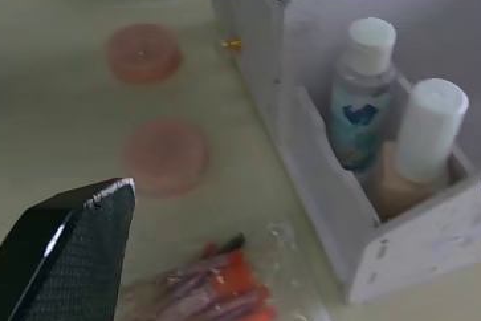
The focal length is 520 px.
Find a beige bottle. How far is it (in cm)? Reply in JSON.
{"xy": [411, 173], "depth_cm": 24.0}
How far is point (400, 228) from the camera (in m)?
0.230
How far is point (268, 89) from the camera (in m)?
0.316
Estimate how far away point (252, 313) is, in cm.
27.0
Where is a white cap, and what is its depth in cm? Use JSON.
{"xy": [437, 106], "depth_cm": 21.6}
